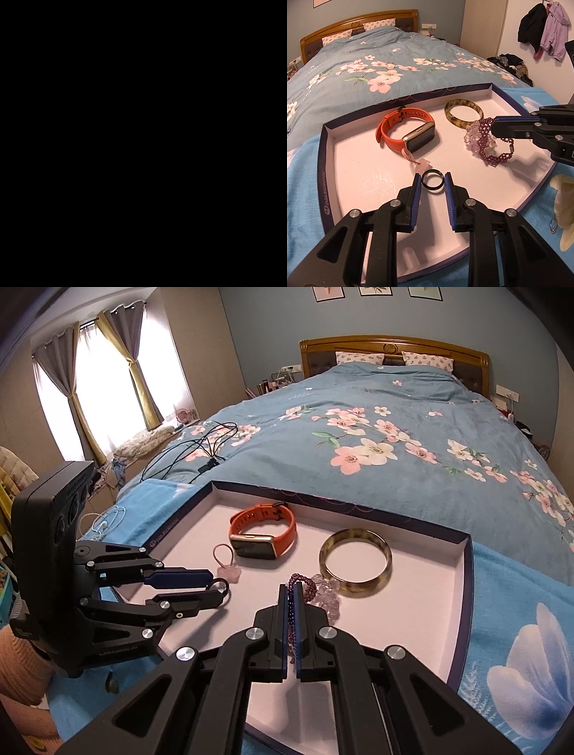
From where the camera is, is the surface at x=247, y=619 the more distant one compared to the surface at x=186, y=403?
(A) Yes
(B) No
B
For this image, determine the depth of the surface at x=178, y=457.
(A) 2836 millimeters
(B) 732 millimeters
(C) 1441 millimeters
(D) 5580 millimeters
B
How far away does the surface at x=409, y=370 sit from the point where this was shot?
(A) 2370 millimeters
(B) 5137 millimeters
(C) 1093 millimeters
C
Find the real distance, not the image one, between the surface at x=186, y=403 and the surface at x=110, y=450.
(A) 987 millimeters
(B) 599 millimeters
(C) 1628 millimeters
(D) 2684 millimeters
A
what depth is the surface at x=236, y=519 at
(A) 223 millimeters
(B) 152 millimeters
A
